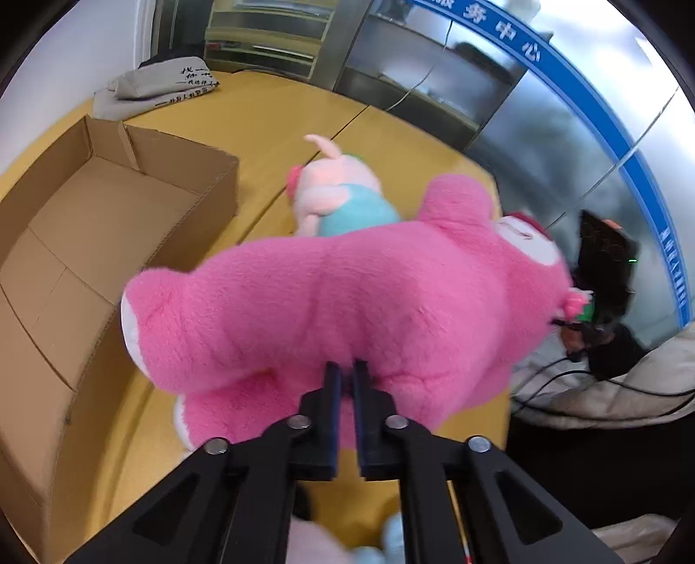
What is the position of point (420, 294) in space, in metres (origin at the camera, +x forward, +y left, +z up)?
(0.104, -0.031, 0.001)

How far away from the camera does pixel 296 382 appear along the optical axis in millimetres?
129

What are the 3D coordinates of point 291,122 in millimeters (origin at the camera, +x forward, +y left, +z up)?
(429, 99, 333)

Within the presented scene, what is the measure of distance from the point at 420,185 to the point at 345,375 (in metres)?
0.439

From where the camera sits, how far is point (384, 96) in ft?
2.065

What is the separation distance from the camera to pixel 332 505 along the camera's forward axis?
187 millimetres

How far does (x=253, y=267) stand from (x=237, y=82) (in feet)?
2.231

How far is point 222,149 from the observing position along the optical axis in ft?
1.110

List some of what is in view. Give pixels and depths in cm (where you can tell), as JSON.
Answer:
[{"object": "tabletop", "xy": [269, 113], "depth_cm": 42.7}, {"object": "cardboard box", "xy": [109, 226]}]

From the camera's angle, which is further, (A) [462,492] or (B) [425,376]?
(B) [425,376]

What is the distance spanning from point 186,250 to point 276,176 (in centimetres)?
18.6

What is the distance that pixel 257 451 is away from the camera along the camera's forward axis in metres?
0.063

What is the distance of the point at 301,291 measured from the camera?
0.113 m

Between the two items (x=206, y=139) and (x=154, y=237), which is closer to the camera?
(x=154, y=237)

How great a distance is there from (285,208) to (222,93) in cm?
41.4

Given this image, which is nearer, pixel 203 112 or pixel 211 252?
pixel 211 252

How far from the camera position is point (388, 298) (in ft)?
0.349

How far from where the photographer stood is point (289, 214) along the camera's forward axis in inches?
12.51
